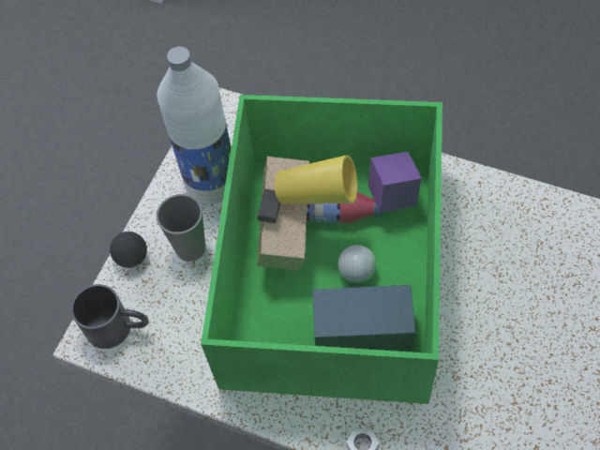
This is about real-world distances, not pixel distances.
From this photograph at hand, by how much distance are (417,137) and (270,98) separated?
236 millimetres

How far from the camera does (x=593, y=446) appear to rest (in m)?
1.202

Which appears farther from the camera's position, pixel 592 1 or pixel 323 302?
pixel 592 1

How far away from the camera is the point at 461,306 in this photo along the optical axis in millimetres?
1316

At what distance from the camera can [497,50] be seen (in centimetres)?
233.1

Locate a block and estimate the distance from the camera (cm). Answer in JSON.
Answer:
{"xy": [269, 207], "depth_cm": 126.6}

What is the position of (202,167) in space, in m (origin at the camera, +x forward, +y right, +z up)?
(1.336, -0.148, 0.087)

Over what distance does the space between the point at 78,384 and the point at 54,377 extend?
0.057m

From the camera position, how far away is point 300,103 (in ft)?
4.313

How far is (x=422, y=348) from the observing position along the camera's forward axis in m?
1.283

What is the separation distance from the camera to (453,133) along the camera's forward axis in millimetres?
2205

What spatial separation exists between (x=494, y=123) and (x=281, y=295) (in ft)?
3.540

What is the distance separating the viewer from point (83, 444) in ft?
6.104

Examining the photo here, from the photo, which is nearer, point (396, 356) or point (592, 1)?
point (396, 356)

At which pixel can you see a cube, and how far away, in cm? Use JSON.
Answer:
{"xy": [394, 182], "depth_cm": 130.6}

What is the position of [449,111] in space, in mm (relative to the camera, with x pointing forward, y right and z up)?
(2240, 379, 288)

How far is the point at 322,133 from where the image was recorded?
4.513 ft

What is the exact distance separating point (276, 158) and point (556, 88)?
1.186 metres

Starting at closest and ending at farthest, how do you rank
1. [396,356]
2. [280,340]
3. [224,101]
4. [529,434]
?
[396,356] → [529,434] → [280,340] → [224,101]
